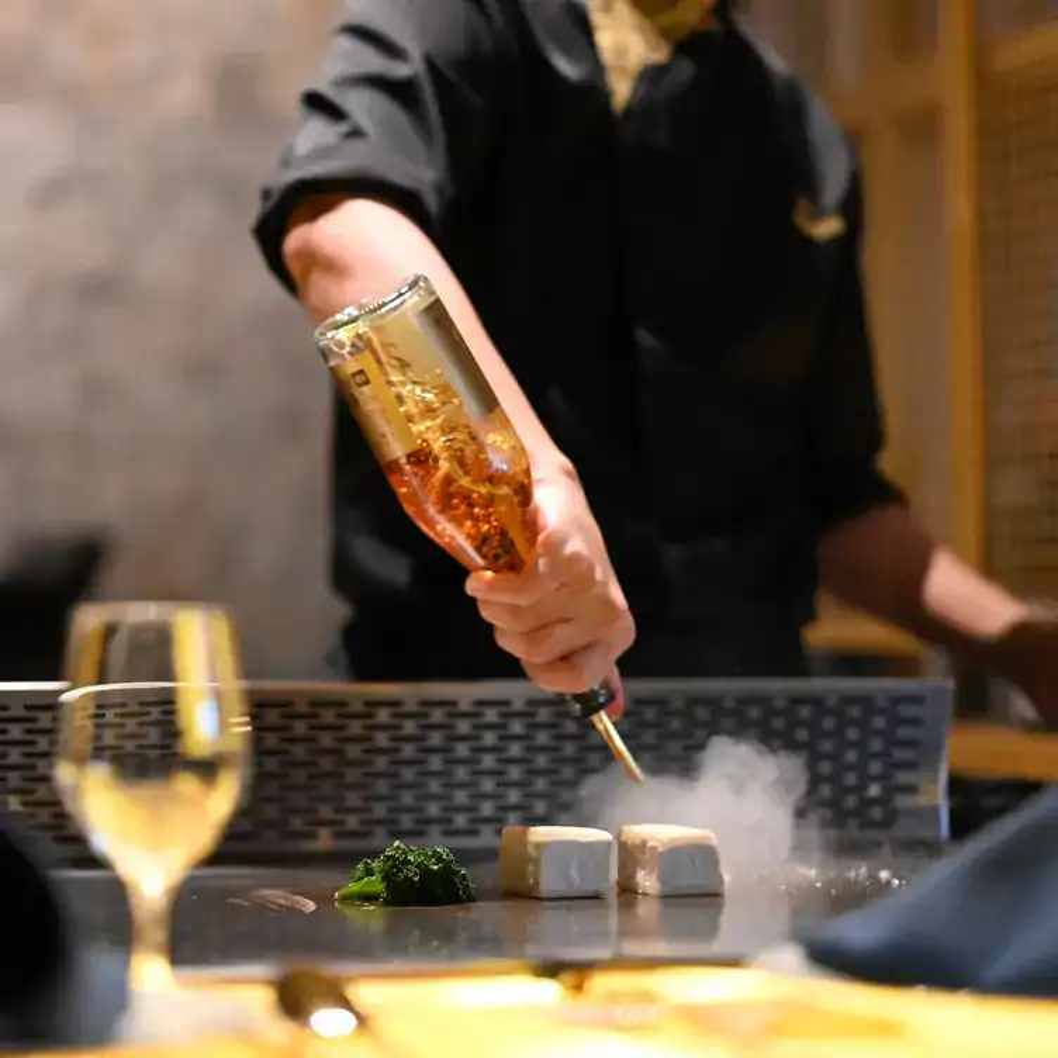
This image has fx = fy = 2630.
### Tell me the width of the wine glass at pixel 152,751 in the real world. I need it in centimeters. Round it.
9cm.

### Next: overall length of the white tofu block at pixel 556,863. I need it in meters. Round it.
0.07m.

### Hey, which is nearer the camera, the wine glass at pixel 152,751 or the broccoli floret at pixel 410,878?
The wine glass.

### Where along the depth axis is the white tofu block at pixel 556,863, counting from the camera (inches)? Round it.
60in.

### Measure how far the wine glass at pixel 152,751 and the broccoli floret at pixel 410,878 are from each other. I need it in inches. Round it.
13in.

